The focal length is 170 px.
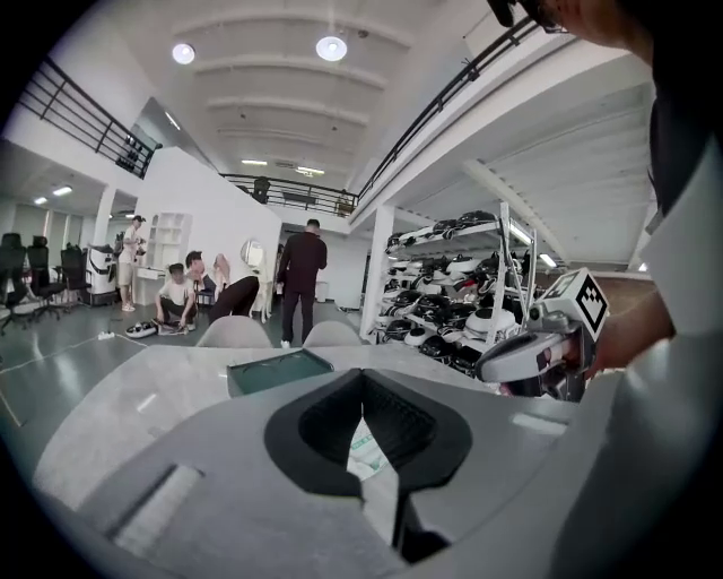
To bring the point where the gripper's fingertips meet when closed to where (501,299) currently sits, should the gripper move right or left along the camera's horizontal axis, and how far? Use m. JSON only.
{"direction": "right", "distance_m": 0.936}

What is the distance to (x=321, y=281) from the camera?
6.103 meters

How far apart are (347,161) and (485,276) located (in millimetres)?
7760

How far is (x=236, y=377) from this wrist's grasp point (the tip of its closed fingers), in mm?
408

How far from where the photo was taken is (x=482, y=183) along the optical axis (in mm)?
1693

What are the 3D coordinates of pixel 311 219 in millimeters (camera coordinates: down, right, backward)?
(-892, -659, -2185)

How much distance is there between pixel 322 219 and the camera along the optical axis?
15.742ft

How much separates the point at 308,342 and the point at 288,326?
58.02 inches

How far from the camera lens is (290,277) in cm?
208.2

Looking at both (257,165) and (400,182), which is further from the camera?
(257,165)

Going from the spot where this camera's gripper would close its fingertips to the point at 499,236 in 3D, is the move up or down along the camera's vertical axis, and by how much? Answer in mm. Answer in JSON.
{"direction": "up", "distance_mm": 463}

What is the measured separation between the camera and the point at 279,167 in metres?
6.658

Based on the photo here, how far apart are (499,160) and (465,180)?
65.3cm

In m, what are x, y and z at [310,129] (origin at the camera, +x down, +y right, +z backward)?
(-5.644, -1.792, -4.740)

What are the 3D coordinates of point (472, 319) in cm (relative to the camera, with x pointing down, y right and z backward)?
(27.6, 91.8, -122.4)

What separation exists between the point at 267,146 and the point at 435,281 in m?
8.429

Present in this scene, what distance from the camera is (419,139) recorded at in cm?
162.3

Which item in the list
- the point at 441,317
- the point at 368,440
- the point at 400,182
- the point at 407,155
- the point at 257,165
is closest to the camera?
the point at 368,440

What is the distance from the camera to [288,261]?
2.084m

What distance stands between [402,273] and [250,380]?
6.915 feet

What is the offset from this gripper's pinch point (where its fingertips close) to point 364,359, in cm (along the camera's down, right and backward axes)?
(27.3, 1.2, -60.9)

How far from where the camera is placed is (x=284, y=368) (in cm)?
42.2

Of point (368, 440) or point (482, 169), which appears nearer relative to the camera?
point (368, 440)

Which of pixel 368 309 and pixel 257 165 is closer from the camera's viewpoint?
pixel 368 309

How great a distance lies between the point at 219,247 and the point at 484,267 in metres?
4.308

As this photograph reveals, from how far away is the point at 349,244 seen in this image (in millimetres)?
6201

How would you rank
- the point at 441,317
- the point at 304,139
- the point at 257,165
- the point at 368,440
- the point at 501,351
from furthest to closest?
the point at 257,165 → the point at 304,139 → the point at 441,317 → the point at 368,440 → the point at 501,351
